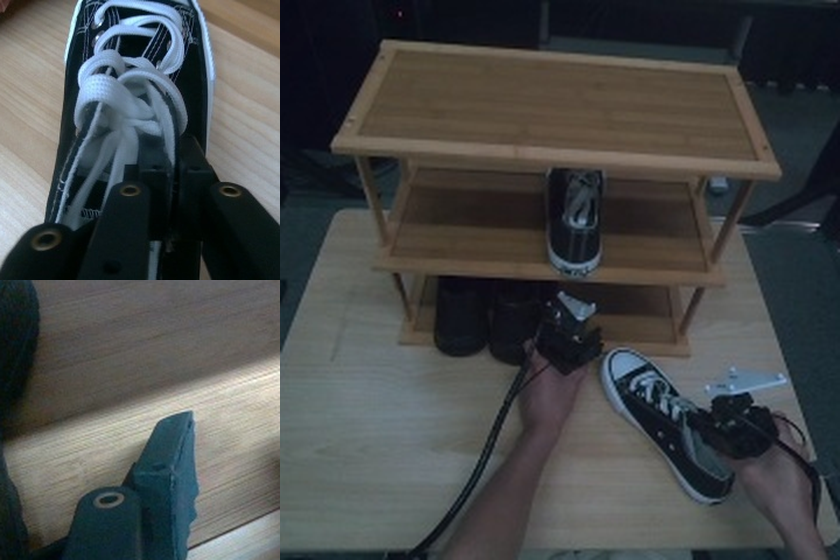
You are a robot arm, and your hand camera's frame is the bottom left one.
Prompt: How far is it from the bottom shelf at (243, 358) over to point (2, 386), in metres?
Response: About 0.088 m, straight-line.

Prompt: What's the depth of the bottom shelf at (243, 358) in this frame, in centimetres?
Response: About 14.0 cm.

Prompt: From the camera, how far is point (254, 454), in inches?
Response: Looks like 4.5 in.

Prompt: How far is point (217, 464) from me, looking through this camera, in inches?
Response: It's roughly 4.5 in from the lens.

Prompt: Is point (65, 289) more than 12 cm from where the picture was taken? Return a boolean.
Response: True

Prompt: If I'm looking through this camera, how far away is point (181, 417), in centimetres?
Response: Its depth is about 9.6 cm.

